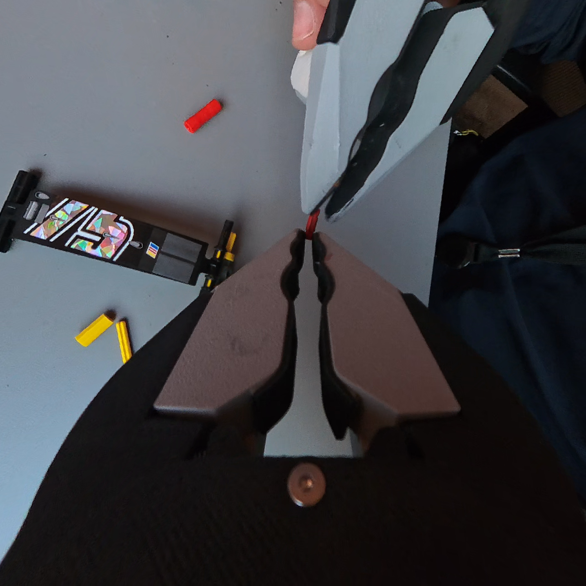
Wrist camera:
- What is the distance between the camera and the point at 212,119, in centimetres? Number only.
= 18.7
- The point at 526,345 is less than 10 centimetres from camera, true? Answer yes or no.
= No
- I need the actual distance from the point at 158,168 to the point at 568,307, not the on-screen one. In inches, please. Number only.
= 11.5
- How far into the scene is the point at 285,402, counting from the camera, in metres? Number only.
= 0.079
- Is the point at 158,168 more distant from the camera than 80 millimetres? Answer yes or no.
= Yes
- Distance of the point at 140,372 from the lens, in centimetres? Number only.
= 7.6
